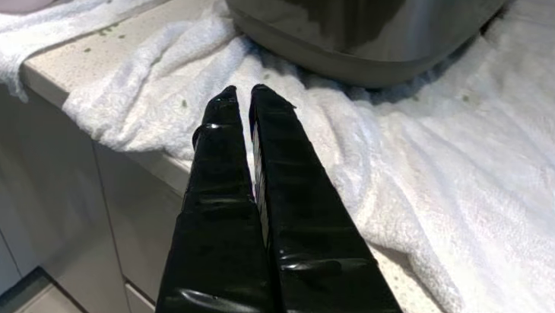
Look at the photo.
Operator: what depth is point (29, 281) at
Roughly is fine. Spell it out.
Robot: one hundred sixteen centimetres
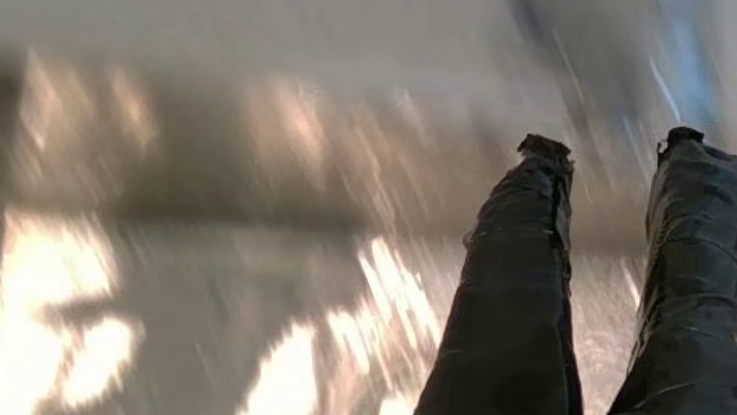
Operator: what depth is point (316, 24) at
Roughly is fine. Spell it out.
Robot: thirty-three centimetres
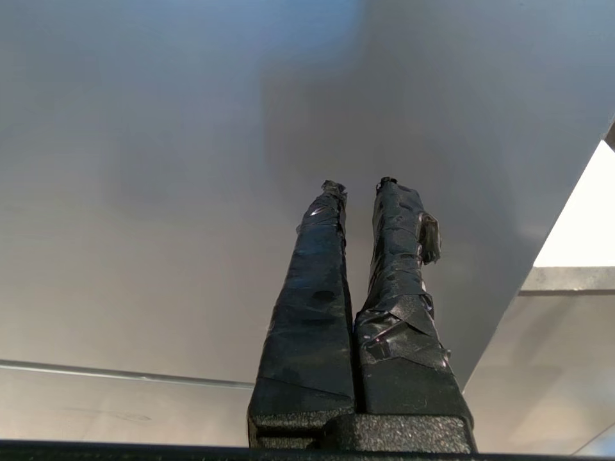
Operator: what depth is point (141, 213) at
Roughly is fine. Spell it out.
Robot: twenty-three centimetres
